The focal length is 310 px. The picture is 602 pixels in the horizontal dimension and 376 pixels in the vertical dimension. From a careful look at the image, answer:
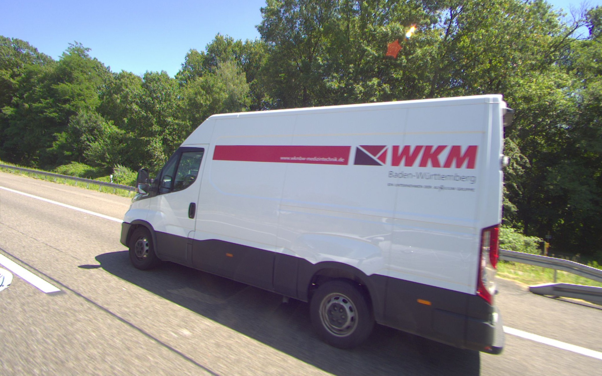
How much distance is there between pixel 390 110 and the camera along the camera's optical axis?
10.7ft

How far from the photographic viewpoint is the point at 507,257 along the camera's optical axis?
2529mm

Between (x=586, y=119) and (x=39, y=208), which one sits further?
(x=39, y=208)

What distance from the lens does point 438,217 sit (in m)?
2.84

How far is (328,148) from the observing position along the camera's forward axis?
3.55 meters

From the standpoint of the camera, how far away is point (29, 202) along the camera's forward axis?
38.1ft

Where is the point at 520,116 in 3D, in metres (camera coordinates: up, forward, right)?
(0.67, 2.67, 1.89)

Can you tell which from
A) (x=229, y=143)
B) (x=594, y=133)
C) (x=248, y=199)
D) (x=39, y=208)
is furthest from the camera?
(x=39, y=208)

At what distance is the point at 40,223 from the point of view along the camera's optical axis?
7.75 m

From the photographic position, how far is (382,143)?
324cm

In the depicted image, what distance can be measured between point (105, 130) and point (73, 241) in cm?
5913

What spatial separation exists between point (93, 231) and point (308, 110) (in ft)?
22.4

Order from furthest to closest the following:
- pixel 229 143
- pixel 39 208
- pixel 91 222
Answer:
pixel 39 208 > pixel 91 222 > pixel 229 143

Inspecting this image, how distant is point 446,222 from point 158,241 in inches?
160

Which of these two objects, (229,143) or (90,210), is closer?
(229,143)

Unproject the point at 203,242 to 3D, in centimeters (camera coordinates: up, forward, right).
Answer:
(-61, 429, -136)

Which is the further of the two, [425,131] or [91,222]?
[91,222]

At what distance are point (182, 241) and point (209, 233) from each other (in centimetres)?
52

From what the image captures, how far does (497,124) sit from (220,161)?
3.28 m

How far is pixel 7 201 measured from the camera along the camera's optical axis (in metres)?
11.1

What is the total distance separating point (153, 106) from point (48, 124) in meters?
30.4

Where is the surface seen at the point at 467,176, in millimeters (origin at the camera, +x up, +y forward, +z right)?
(170, 2756, 1475)

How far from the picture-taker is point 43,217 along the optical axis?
336 inches
